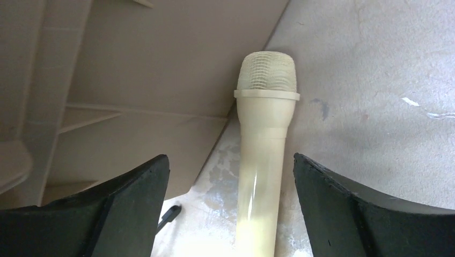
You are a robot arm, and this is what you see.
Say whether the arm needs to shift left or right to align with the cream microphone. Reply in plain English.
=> Should be right.
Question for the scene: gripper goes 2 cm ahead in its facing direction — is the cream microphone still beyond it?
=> yes
